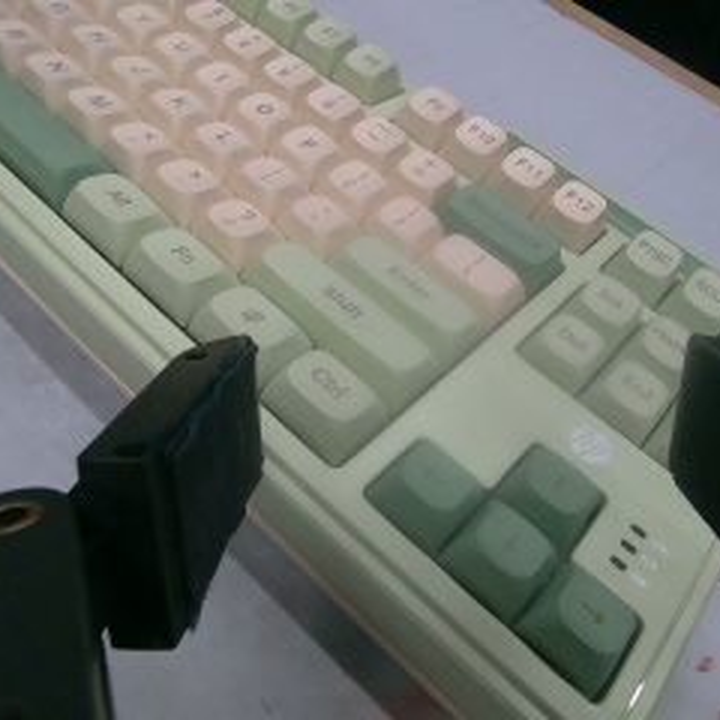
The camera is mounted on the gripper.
Q: I'm wondering whether the Ctrl key @ column 316, row 397 is less wide than 1 cm.
(a) Yes
(b) No
A: b
Q: What is the distance between the camera and the Ctrl key @ column 316, row 397?
(a) 9.0 cm
(b) 13.4 cm
A: b
Q: Tell me the distance from the viewpoint to the space bar @ column 34, row 142.
(a) 130.5 cm
(b) 15.9 cm
(c) 64.7 cm
(d) 32.1 cm
A: b
